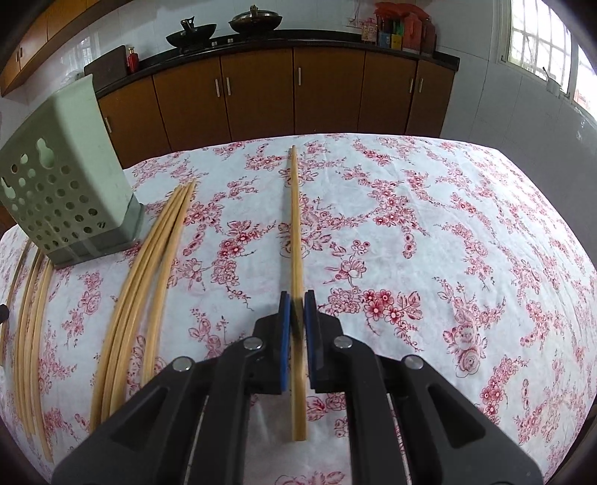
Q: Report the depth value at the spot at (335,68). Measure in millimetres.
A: 991 millimetres or so.
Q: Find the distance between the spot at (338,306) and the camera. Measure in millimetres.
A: The depth is 131 millimetres.
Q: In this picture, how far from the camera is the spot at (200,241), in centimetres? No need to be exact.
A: 16 centimetres or so.
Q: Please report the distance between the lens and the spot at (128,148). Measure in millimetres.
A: Approximately 1032 millimetres.
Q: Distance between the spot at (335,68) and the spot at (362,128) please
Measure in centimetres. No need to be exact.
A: Somewhere around 45 centimetres.
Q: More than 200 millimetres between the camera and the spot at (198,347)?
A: Nope.
